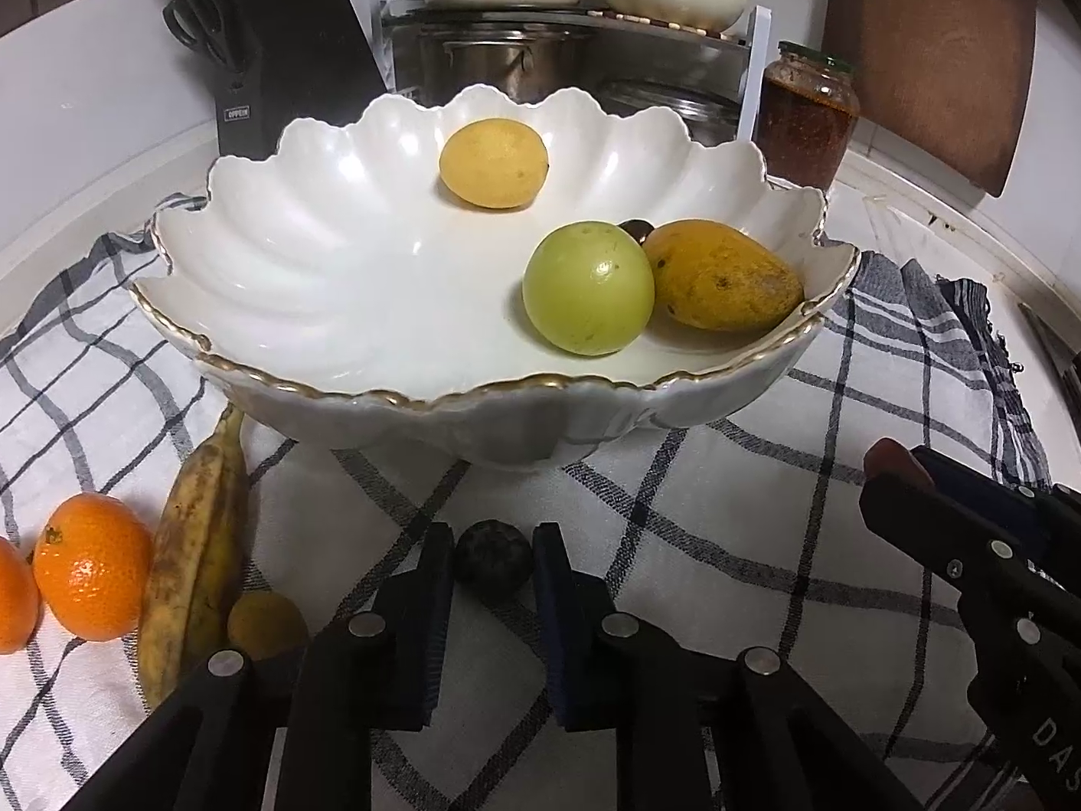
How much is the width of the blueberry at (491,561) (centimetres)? ~2.1 centimetres
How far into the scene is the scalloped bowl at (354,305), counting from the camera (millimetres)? ~199 millimetres
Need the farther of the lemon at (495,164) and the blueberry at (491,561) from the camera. The lemon
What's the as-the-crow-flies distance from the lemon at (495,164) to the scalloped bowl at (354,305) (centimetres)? ~10.7 centimetres
